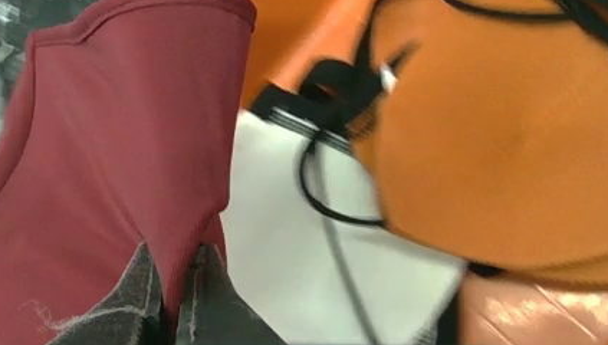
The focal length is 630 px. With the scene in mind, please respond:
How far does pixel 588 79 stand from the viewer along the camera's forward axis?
0.921ft

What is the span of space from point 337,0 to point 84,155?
24.0 centimetres

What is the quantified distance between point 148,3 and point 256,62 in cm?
22.4

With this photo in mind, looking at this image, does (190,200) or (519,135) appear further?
(519,135)

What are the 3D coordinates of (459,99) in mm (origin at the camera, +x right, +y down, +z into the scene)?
(63, -30, 273)

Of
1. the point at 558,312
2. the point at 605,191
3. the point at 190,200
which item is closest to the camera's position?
the point at 190,200

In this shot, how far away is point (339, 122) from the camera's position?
0.960ft

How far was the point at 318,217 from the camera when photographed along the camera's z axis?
11.03 inches

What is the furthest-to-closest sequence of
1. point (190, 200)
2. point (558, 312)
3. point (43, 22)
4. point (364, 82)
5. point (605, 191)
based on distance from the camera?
point (43, 22)
point (364, 82)
point (558, 312)
point (605, 191)
point (190, 200)

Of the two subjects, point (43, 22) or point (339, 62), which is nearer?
point (339, 62)

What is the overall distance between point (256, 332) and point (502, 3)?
0.247 meters

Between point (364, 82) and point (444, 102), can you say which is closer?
point (444, 102)

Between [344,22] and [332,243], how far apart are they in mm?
138

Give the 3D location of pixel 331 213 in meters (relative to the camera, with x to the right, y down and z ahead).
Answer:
(0.011, 0.018, 0.274)

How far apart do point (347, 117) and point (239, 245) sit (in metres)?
0.076

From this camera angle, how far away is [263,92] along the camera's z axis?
301mm

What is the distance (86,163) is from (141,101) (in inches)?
1.27

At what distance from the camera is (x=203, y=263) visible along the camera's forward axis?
0.388 ft

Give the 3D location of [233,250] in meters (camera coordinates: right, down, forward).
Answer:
(-0.032, 0.035, 0.278)

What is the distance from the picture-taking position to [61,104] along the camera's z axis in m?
0.148

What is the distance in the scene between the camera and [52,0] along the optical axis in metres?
0.466

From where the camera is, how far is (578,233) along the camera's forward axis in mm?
251

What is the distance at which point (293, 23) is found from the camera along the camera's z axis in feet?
1.143
